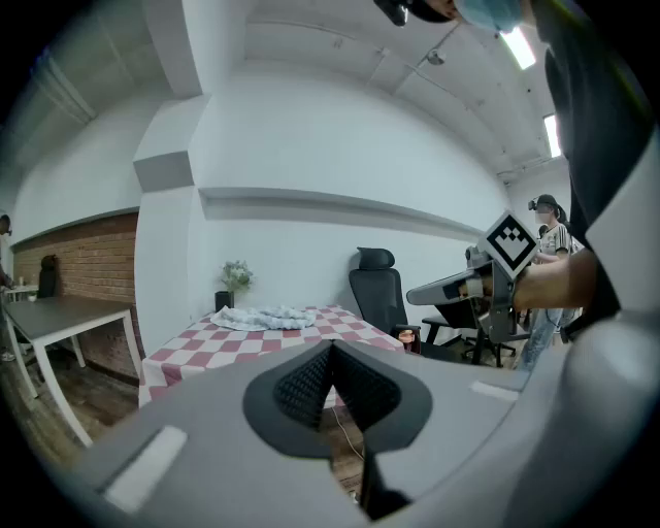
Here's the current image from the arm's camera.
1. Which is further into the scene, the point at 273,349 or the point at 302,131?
The point at 302,131
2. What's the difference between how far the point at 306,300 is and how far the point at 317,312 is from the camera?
Approximately 18.0 centimetres
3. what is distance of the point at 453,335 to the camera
Approximately 156.6 centimetres
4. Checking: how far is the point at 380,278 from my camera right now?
Approximately 106.5 centimetres
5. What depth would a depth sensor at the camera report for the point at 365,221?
Approximately 119.0 centimetres
